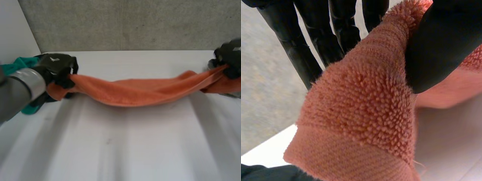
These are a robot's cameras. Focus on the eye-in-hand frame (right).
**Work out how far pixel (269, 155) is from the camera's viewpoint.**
54.9 centimeters.

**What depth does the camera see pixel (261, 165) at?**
45.1 centimeters.

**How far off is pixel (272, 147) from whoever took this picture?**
58.2 centimeters.

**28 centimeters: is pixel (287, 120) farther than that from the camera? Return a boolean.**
True

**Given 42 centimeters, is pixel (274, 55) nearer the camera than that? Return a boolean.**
False

